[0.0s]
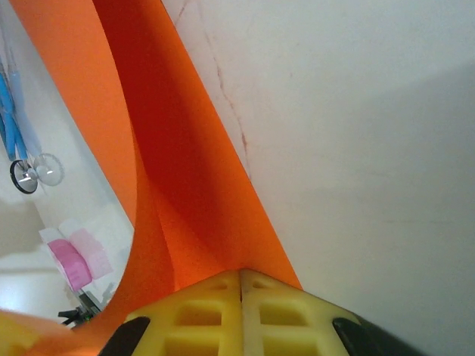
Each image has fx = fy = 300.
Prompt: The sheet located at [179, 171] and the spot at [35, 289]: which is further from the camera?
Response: spot at [35, 289]

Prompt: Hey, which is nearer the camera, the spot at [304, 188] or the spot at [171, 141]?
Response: spot at [304, 188]

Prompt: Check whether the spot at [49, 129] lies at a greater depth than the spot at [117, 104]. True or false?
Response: true

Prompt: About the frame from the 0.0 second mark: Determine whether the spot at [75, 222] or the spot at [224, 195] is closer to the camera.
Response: spot at [224, 195]

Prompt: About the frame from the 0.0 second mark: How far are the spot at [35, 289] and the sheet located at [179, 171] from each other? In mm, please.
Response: 721

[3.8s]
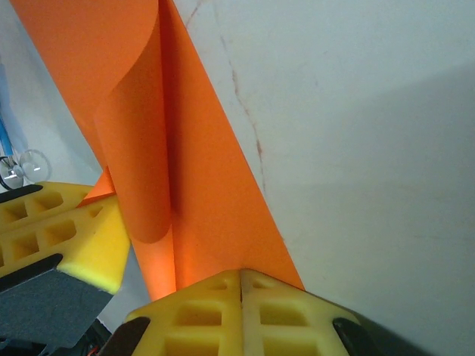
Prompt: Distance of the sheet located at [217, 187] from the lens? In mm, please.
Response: 84

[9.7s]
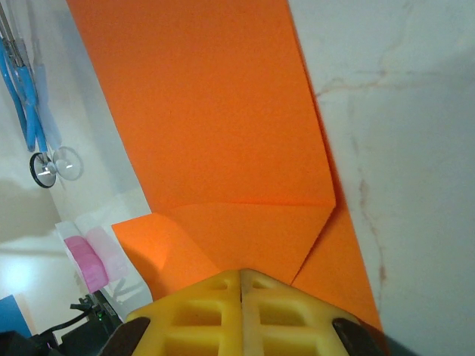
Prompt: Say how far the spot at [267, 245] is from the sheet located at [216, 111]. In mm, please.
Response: 38

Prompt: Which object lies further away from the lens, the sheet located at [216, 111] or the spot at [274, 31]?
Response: sheet located at [216, 111]

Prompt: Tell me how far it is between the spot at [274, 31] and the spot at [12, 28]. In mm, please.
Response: 346

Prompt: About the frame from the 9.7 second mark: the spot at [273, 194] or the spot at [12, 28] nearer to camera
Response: spot at [273, 194]

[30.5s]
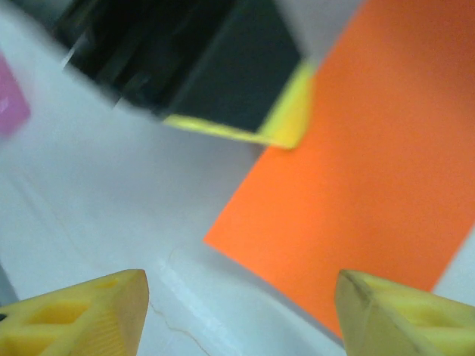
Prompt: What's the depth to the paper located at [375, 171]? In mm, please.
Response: 142

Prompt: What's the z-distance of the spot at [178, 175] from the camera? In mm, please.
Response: 194

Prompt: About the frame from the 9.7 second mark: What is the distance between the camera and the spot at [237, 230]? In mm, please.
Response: 88

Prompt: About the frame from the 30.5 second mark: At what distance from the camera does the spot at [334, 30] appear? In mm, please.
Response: 190

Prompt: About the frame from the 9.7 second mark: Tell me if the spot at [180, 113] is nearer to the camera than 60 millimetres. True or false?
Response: false

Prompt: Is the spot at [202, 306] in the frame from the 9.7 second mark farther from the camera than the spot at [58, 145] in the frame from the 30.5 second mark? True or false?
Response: false

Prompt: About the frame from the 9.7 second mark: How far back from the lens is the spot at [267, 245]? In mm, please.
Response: 79

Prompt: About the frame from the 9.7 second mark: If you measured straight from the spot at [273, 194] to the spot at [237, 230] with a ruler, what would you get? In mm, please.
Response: 21

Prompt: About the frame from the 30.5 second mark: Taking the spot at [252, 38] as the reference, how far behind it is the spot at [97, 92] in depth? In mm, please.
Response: 140

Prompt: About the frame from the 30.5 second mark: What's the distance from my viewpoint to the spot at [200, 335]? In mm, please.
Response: 159

